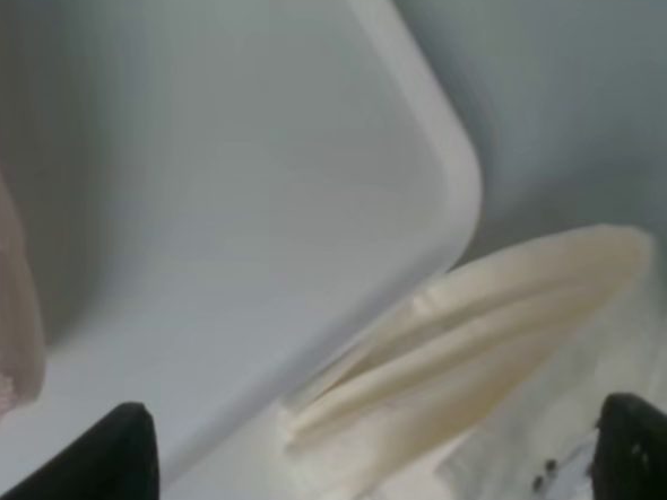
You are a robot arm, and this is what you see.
The distance from the camera to the spot at (360,406) is 23 centimetres.
The spot at (86,476) is at a depth of 8 centimetres.
The range from the camera to the spot at (401,225) is 24 centimetres.
Between the spot at (360,406) and the spot at (401,225), the distance is 6 centimetres.
Relative to the camera, the spot at (280,427) sits at a depth of 23 centimetres.
Measured from the camera, the farther of the spot at (565,139) and the spot at (174,61) is the spot at (565,139).
The camera is separated from the spot at (605,332) by 22 centimetres.
